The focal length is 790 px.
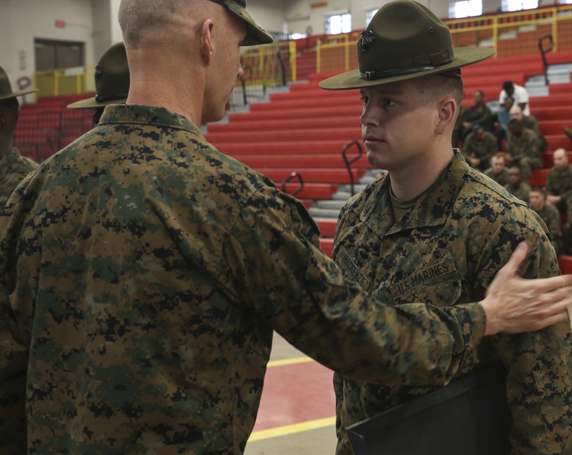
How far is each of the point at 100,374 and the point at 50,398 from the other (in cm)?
14

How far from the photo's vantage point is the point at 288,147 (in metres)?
14.5

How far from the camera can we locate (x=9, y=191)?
121 inches

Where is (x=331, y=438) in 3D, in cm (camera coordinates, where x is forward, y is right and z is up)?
(425, 24, -112)

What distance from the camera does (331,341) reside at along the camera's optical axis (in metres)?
1.36

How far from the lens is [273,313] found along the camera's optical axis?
4.37 feet

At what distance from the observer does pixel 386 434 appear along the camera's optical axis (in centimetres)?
147

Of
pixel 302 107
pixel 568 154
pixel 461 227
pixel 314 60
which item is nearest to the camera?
pixel 461 227

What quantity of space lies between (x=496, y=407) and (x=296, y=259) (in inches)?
27.3

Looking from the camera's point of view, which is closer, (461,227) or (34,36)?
(461,227)

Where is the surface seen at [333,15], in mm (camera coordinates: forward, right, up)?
(27137, 1630, 7289)

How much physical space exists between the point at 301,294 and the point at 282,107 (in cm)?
1621

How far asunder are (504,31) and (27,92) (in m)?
18.3

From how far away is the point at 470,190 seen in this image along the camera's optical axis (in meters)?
1.87

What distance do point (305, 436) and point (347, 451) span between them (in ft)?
7.95

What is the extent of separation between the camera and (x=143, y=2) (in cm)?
138

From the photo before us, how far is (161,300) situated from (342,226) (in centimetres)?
96

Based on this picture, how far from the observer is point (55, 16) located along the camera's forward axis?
2378 centimetres

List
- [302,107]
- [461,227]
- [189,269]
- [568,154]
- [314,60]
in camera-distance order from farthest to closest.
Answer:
[314,60], [302,107], [568,154], [461,227], [189,269]

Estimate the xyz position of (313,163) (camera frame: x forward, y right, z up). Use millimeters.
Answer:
(13508, 469, 1096)

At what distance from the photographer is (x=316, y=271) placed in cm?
132

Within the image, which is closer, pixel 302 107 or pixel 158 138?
pixel 158 138

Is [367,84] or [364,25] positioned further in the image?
[364,25]
